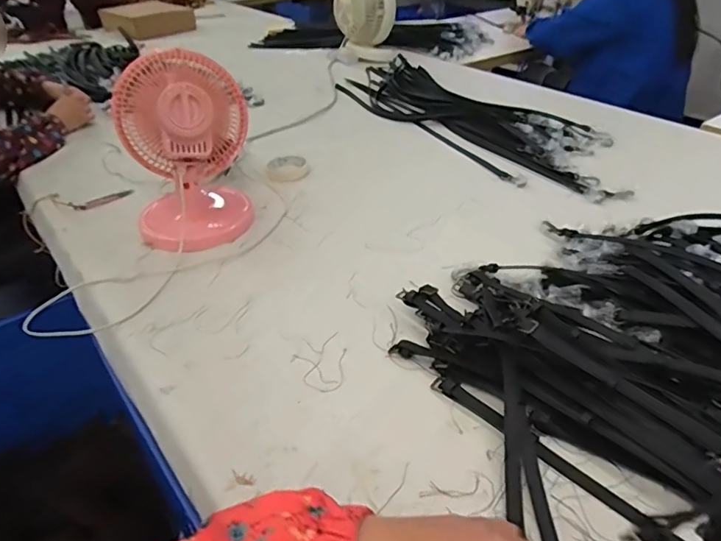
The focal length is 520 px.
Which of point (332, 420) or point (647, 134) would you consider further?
point (647, 134)

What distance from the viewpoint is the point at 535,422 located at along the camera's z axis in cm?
54.7

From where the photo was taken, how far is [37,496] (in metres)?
1.151

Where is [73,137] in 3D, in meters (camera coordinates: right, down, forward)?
(-0.622, -0.289, 1.134)

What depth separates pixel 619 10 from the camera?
1488mm

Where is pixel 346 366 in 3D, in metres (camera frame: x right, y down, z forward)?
(-0.017, 0.117, 0.636)

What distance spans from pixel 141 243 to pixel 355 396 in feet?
1.486

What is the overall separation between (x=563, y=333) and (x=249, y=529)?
16.70 inches

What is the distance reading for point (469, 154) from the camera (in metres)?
1.105

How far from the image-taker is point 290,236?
0.862 m

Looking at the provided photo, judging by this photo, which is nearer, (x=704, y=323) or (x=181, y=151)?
(x=704, y=323)

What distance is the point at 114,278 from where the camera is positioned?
762 millimetres

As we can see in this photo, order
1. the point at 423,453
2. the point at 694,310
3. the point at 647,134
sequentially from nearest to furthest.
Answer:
the point at 423,453, the point at 694,310, the point at 647,134

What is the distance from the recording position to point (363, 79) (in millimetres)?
1484

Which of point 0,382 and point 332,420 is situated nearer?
point 332,420

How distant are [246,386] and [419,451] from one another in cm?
21.4

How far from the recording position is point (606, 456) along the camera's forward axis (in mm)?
523

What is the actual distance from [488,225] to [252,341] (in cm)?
45.1

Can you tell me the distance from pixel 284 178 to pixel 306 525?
814mm

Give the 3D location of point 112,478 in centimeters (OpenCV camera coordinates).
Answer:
(-57.3, 48.3, 122.1)

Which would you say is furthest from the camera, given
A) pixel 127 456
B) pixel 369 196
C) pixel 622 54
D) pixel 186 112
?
pixel 622 54

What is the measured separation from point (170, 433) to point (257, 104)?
100.7cm

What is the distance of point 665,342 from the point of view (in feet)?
2.042
